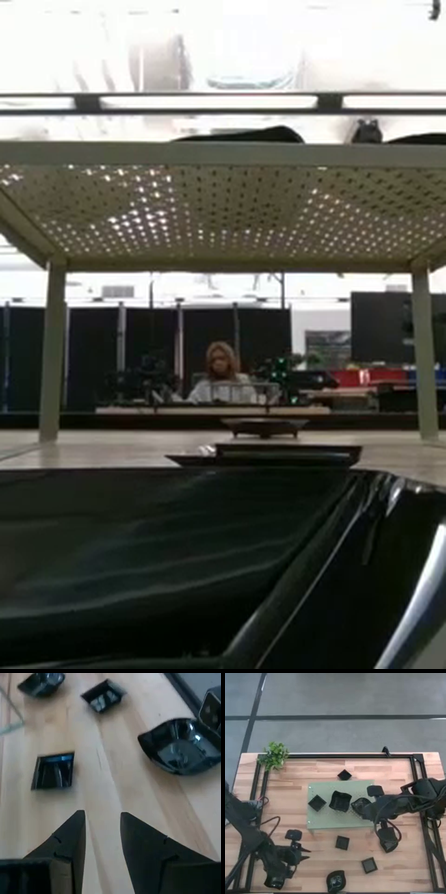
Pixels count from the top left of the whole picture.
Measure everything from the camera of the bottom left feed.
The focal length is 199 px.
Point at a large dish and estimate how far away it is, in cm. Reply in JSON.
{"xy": [183, 747], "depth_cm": 25.2}
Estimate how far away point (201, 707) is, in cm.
25.8
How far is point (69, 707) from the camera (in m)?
0.376
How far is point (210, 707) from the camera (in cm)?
24.2
